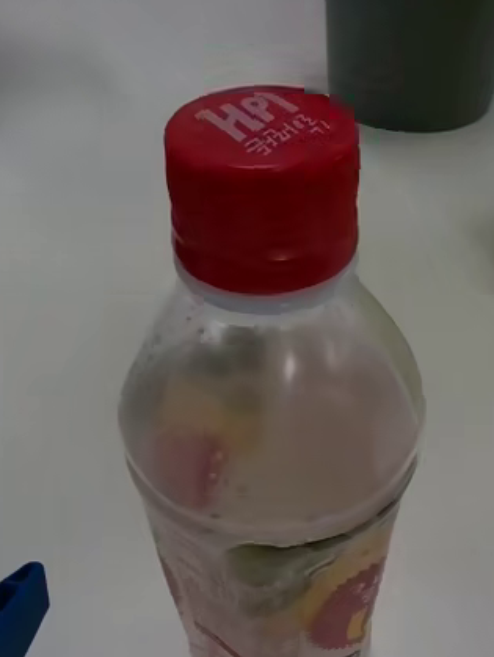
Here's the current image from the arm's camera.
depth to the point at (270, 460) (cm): 11.3
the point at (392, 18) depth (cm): 49.8
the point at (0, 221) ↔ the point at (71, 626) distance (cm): 30.7
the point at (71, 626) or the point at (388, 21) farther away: point at (388, 21)
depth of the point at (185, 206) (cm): 9.5
